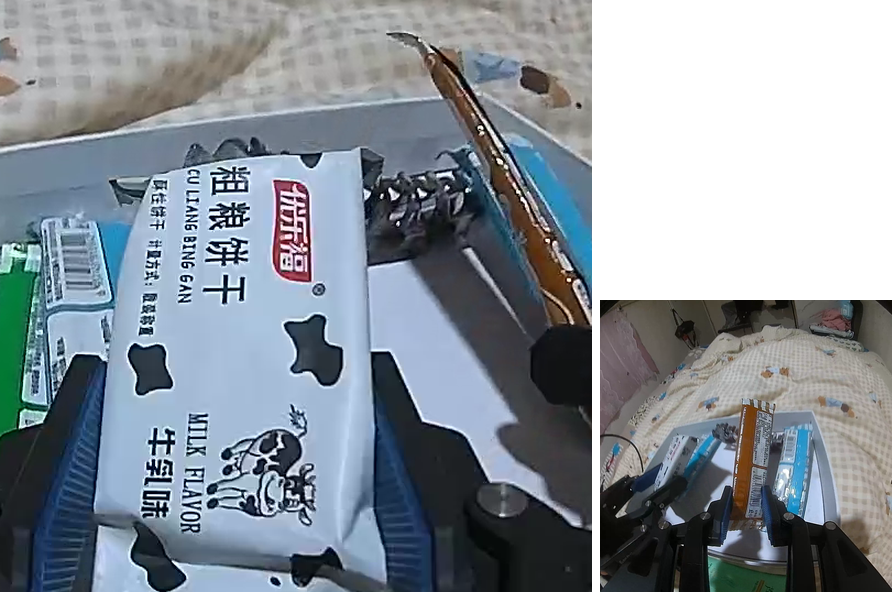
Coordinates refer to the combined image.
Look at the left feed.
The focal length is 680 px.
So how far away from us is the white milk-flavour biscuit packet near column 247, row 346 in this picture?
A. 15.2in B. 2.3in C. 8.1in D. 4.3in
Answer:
D
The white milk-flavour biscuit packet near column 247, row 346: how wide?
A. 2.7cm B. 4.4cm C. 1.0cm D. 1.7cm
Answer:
B
